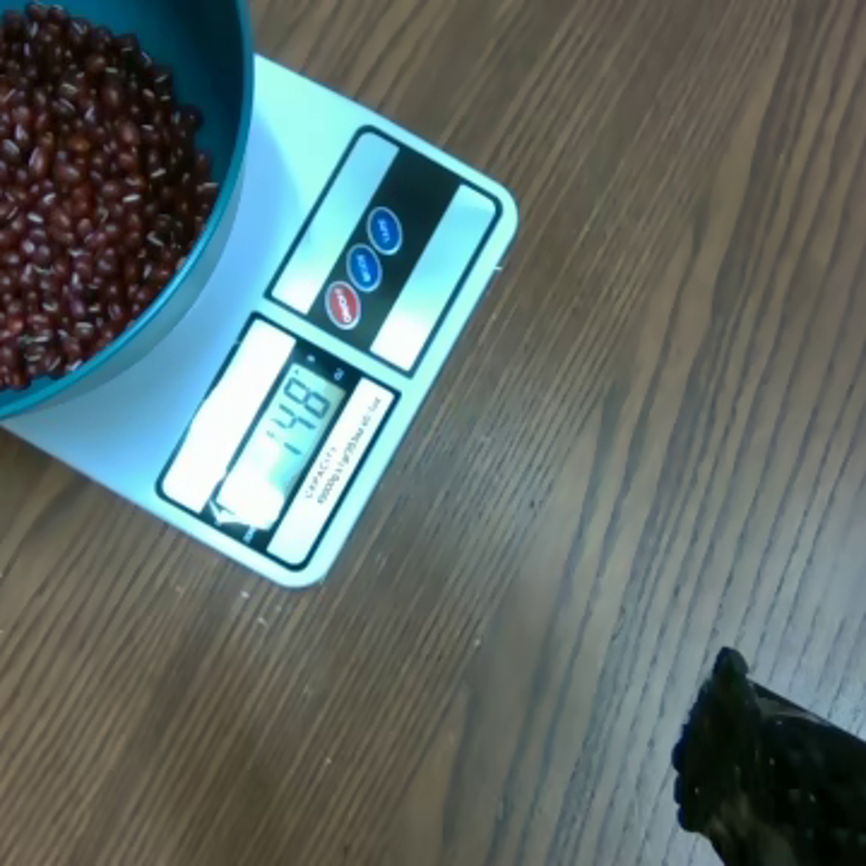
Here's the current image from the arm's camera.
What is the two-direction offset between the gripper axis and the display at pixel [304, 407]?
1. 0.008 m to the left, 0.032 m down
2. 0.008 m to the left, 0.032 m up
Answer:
1
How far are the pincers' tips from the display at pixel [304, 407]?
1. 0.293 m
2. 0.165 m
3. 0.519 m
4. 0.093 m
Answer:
2
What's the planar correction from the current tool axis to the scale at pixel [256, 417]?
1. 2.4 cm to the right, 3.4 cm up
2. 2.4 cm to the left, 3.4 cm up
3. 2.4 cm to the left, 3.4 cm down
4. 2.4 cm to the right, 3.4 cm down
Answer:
3
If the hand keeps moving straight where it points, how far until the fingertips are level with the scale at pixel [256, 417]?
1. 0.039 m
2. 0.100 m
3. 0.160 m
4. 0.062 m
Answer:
3
